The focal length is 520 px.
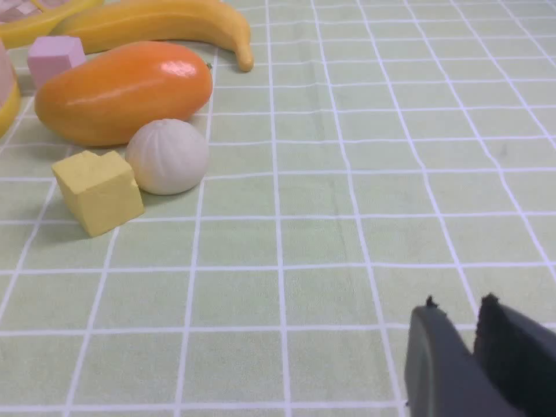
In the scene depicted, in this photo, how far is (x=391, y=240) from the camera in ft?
0.980

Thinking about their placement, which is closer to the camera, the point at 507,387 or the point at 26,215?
the point at 507,387

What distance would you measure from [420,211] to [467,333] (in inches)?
3.33

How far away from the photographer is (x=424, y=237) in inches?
11.82

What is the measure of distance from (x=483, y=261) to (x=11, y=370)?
24.2 centimetres

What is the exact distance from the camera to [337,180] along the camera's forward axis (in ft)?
1.108

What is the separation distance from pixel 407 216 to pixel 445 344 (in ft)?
0.733

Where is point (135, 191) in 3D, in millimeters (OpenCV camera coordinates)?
(-82, -10, 302)

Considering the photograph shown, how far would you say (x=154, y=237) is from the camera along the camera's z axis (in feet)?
0.985

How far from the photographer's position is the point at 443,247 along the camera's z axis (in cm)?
29.5

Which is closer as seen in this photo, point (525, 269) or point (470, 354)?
point (470, 354)

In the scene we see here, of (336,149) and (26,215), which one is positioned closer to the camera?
(26,215)

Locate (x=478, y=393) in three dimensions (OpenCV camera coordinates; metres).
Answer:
(0.031, 0.029, 0.084)

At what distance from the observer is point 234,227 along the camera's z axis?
1.007 ft

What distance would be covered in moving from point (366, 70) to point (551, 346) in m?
0.376

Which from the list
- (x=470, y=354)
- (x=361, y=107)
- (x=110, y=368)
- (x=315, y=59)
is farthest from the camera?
(x=315, y=59)

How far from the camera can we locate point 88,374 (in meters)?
0.236

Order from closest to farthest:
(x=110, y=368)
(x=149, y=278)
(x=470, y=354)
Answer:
(x=470, y=354), (x=110, y=368), (x=149, y=278)

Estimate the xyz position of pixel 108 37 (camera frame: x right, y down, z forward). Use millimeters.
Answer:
(-150, -152, 464)

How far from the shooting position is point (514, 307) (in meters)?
0.265

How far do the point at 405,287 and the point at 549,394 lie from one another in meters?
0.193

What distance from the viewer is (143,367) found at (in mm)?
239

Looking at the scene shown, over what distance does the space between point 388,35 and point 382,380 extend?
34.8cm
